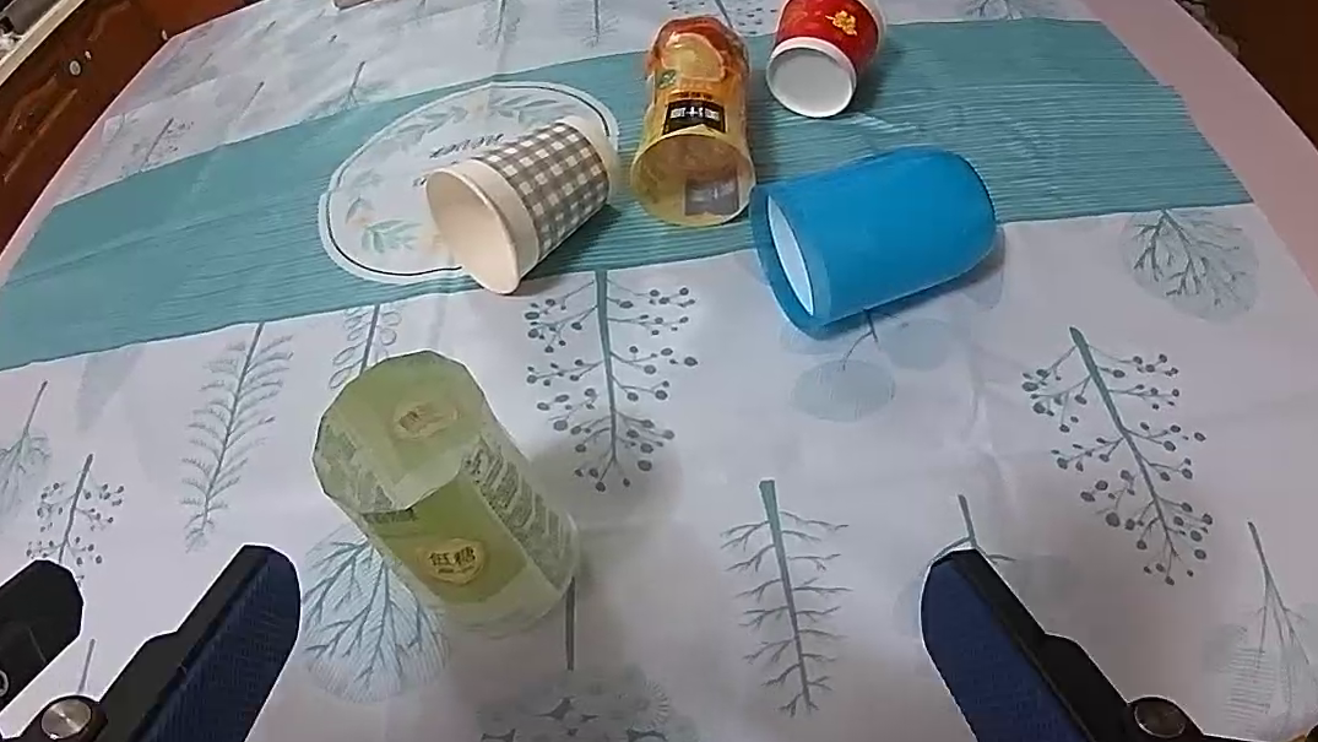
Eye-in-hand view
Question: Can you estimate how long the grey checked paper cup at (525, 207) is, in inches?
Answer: 4.9

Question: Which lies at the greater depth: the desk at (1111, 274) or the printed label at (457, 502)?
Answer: desk

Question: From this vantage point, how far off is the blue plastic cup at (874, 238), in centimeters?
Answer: 35.5

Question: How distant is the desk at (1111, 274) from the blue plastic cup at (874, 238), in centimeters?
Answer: 17.4

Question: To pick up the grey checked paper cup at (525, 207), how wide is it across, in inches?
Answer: 2.8

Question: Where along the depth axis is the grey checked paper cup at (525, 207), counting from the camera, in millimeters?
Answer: 418

